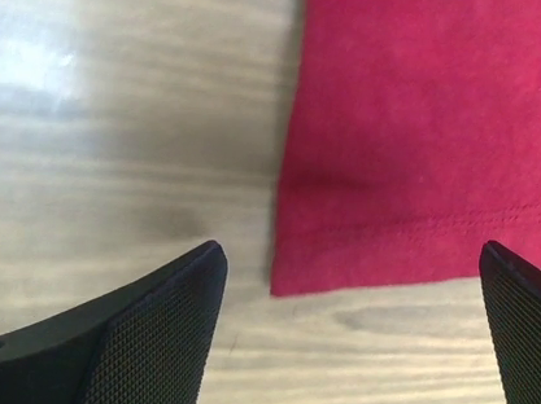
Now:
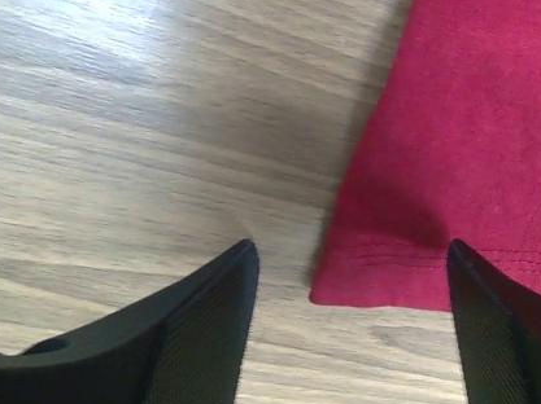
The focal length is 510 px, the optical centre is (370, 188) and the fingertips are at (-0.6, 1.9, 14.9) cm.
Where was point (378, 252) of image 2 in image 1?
[325, 237]
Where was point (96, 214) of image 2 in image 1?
[56, 248]
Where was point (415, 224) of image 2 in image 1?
[353, 205]
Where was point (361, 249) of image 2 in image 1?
[309, 237]
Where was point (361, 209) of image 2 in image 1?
[301, 199]
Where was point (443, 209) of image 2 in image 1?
[374, 186]
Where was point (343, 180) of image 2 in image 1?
[279, 175]
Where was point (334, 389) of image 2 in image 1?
[313, 384]
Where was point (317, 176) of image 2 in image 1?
[255, 175]
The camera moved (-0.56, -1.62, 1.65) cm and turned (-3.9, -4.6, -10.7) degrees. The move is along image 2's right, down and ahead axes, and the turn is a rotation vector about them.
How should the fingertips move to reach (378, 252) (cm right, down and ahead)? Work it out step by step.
Same point in image 1: (325, 237)
Lens distortion: small
Corrected for the turn = (325, 237) rotated by (3.9, 4.6, 10.7) degrees = (361, 197)
Parallax in y = 197 − 252 = -55 px
Pixels from centre = 197 − 188 = 9 px
Depth = (focal length × move down − pixels from centre × move ahead) / parallax = (510 × (-1.62) − 9 × 1.65) / (-55) = (-826.2 − 14.85) / (-55) = -841.05 / (-55) = 15.3 cm
Right of the camera = (x − centre x) × depth / focal length = (378 − 370) × 15.3 / 510 = 0.2 cm
Down from the camera = (y − centre y) × depth / focal length = (252 − 188) × 15.3 / 510 = 1.9 cm
From the fingertips = (right, down, depth) − fingertips = (0.2, 1.9, 15.3) − (-0.6, 1.9, 14.9) = (0.8, 0.0, 0.4) cm
Would closing now pinch that exact spot? yes
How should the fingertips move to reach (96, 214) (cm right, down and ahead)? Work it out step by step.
Same point in image 1: (56, 248)
Lens distortion: small
Corrected for the turn = (56, 248) rotated by (3.9, 4.6, 10.7) degrees = (108, 159)
Parallax in y = 159 − 214 = -55 px
Pixels from centre = 159 − 188 = -29 px
Depth = (focal length × move down − pixels from centre × move ahead) / parallax = (510 × (-1.62) − (-29) × 1.65) / (-55) = (-826.2 − (-47.85)) / (-55) = -778.35 / (-55) = 14.2 cm
Right of the camera = (x − centre x) × depth / focal length = (96 − 370) × 14.2 / 510 = -7.6 cm
Down from the camera = (y − centre y) × depth / focal length = (214 − 188) × 14.2 / 510 = 0.7 cm
From the fingertips = (right, down, depth) − fingertips = (-7.6, 0.7, 14.2) − (-0.6, 1.9, 14.9) = (-7.0, -1.2, -0.7) cm
Would closing now pinch that exact spot? no
